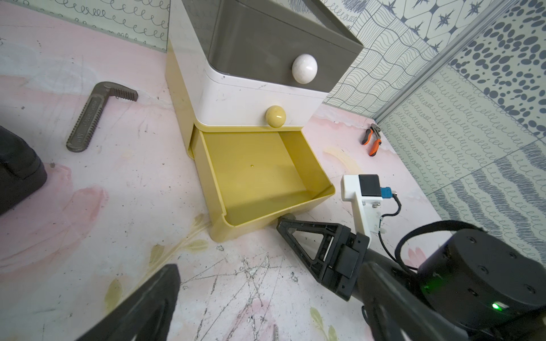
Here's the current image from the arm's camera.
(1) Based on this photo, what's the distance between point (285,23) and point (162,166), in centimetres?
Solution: 22.6 cm
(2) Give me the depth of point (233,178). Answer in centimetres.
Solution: 30.6 cm
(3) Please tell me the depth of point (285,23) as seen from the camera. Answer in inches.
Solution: 7.1 in
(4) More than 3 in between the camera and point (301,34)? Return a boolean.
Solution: true
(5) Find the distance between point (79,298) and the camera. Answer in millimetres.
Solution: 169 mm
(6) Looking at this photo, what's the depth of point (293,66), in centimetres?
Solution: 21.8 cm
